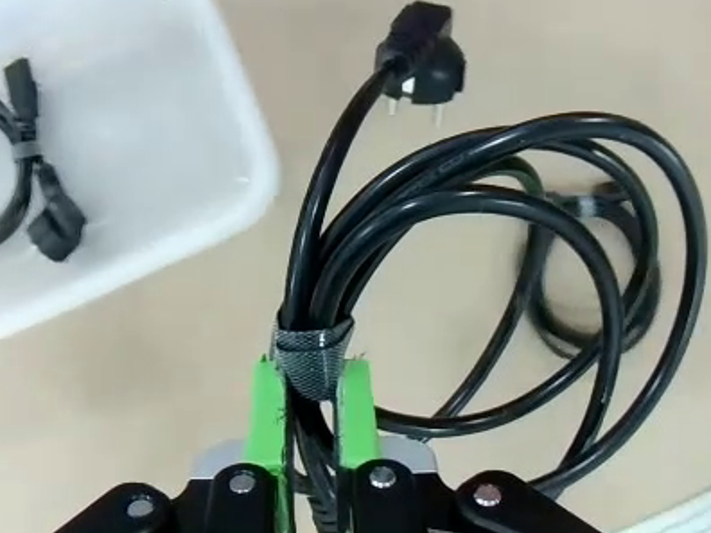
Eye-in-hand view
(1) Tell me the distance from the viewpoint to point 627,0.
Solution: 46.4 centimetres
(2) Tell me the distance from the viewpoint to point 550,358.
Solution: 49.2 centimetres
(3) How far off is point 196,96 from whoever took this picture?
Solution: 44.9 centimetres
(4) Give me the depth of point 456,481.
Solution: 49.7 centimetres
(5) Depth-wise, which is further back, point 706,174 or point 693,512?
Solution: Point 693,512
(6) What's the camera's distance to point 702,361?
Solution: 50.1 centimetres
(7) How far is it from point 627,0 over to point 706,174?
Solution: 15.6 centimetres
